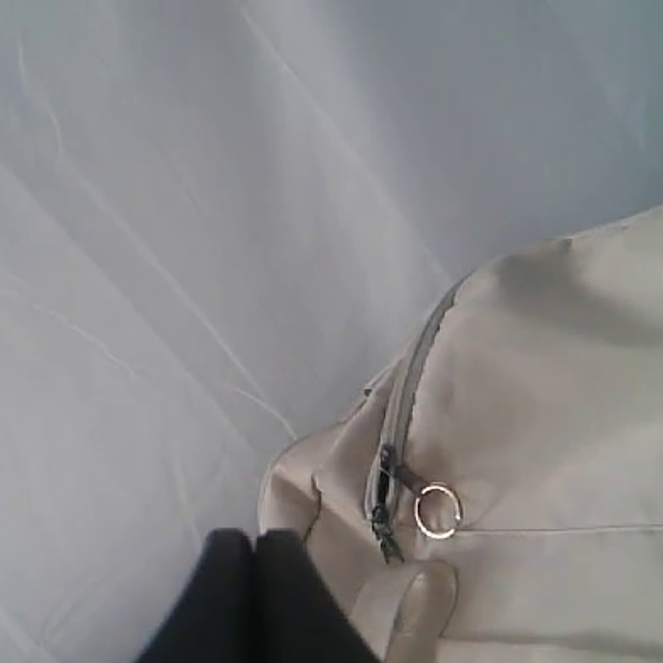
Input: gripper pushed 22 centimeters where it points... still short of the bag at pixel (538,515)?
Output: yep
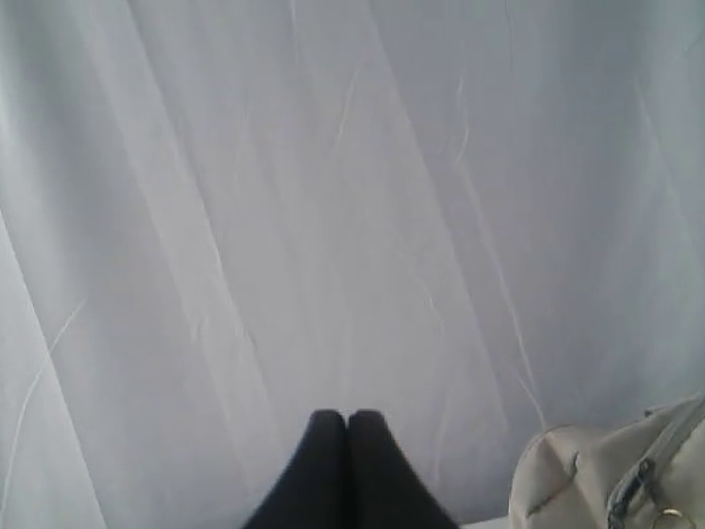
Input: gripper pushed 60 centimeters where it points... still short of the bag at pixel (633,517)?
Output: nope
